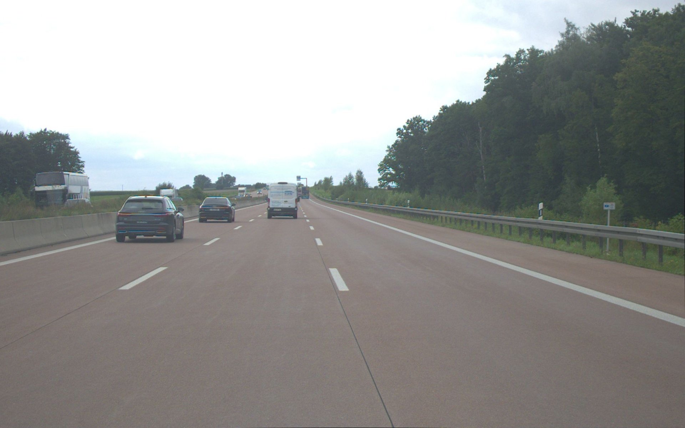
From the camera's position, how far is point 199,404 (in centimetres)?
892

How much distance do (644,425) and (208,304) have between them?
9582 millimetres

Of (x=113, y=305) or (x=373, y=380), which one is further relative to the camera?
(x=113, y=305)

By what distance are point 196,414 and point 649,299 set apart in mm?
11121

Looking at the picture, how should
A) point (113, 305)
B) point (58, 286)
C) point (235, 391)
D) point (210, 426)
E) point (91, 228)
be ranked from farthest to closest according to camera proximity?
point (91, 228) > point (58, 286) > point (113, 305) > point (235, 391) > point (210, 426)

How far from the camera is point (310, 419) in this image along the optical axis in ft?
27.5

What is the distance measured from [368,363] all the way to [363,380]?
94cm

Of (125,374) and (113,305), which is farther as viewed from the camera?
(113,305)

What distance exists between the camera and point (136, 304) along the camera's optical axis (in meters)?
16.9

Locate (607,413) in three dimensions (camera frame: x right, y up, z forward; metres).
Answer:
(1.92, -1.45, 8.79)

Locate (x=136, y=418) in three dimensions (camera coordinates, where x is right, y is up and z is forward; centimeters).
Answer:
(-141, -143, 845)

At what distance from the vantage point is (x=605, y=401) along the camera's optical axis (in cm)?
912

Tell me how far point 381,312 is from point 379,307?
0.67 metres

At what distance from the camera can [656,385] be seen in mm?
9989

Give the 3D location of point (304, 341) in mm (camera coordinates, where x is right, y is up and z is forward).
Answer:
(-368, -1372, 12757)

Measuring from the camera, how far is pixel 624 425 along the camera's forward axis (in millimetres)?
8225

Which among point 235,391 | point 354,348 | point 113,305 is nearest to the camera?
point 235,391

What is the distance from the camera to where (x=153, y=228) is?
36162 mm

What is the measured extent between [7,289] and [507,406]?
12.2 metres

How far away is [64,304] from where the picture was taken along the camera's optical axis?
55.3 ft

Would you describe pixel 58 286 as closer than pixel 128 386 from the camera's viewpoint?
No

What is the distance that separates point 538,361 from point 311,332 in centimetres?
312

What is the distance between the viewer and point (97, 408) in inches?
344
